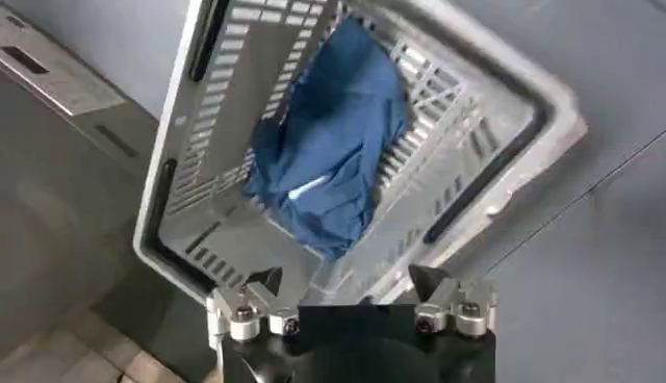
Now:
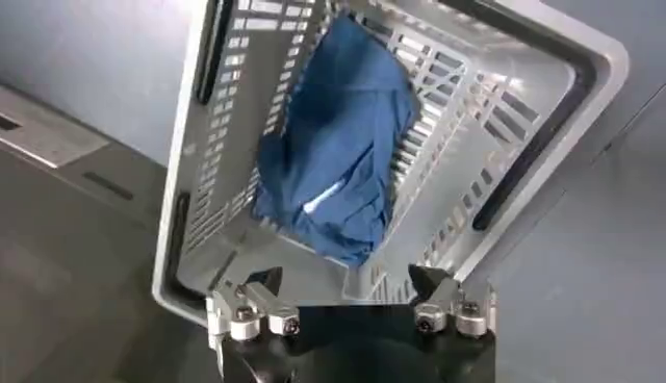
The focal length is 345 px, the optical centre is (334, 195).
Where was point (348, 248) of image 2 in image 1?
[325, 240]
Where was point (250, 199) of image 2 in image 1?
[244, 176]
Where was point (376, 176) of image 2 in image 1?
[361, 176]
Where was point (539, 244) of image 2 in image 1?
[511, 271]
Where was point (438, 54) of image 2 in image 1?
[437, 70]
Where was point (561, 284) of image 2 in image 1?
[527, 315]
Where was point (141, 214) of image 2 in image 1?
[139, 172]
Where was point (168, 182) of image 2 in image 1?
[156, 147]
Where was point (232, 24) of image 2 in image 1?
[231, 11]
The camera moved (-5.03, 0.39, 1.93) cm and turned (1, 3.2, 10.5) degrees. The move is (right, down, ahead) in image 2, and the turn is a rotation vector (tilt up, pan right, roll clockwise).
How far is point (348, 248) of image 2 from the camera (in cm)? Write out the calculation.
Match in image 1: (325, 240)
Lens distortion: small
Without the rotation = (325, 240) rotated by (-1, -3.2, -10.5) degrees = (315, 249)
Shift in x = 315 - 348 = -33 px
Pixels from centre = 315 - 334 = -19 px
Depth = (focal length * move right - pixels from centre * move ahead) / shift = (345 * (-5.03) - (-19) * 1.93) / (-33) = (-1735.35 - (-36.67)) / (-33) = -1698.68 / (-33) = 51.5 cm
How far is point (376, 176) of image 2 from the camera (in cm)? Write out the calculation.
Match in image 1: (361, 176)
Lens distortion: small
Without the rotation = (361, 176) rotated by (-1, -3.2, -10.5) degrees = (338, 179)
Shift in x = 338 - 376 = -38 px
Pixels from centre = 338 - 334 = 4 px
Depth = (focal length * move right - pixels from centre * move ahead) / shift = (345 * (-5.03) - 4 * 1.93) / (-38) = (-1735.35 - 7.72) / (-38) = -1743.07 / (-38) = 45.9 cm
